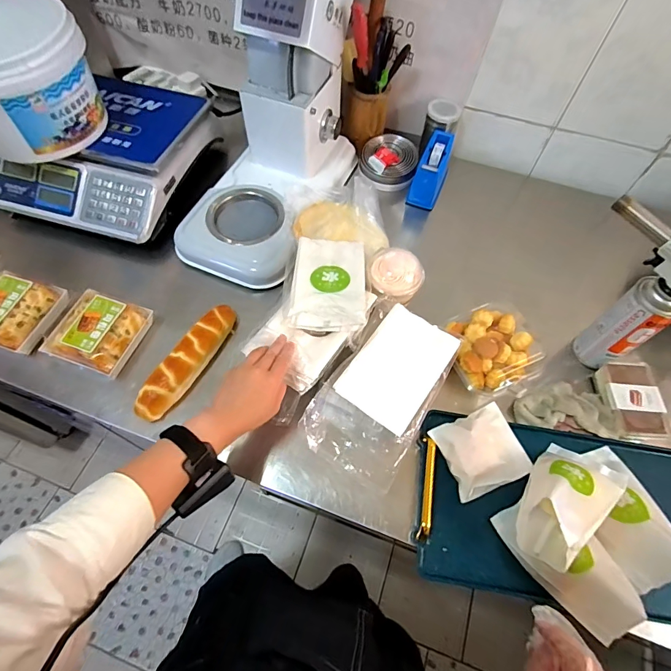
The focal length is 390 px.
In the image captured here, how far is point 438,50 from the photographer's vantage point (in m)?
0.74

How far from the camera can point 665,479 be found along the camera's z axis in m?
0.57

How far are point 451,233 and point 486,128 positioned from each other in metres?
0.23

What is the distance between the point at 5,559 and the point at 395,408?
0.41 meters

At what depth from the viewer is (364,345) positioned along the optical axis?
1.884ft

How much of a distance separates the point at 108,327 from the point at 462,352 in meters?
0.53

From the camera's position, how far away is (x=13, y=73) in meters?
0.56

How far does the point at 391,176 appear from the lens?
800 mm

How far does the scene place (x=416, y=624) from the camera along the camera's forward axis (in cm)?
110.6

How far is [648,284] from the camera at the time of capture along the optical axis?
51.9cm

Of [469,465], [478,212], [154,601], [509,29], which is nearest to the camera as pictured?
[469,465]

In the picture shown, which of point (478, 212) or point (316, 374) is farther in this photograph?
point (478, 212)

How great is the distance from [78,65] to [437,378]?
73.6cm

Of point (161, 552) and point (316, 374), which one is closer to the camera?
point (316, 374)

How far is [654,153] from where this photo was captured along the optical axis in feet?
2.47

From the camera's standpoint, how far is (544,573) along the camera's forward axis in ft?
1.53

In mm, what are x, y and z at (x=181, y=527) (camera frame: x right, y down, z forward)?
(-462, 577, 1185)

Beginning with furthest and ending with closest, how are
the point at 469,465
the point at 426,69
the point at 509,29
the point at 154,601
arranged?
the point at 154,601 > the point at 426,69 > the point at 509,29 > the point at 469,465

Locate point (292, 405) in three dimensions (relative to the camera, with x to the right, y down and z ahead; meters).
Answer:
(-0.056, 0.090, 0.509)

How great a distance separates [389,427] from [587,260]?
1.916 ft

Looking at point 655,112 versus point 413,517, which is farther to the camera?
point 655,112

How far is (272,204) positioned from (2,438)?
1229mm

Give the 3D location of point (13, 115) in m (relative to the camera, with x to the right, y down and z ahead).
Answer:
(-0.479, -0.327, 0.586)
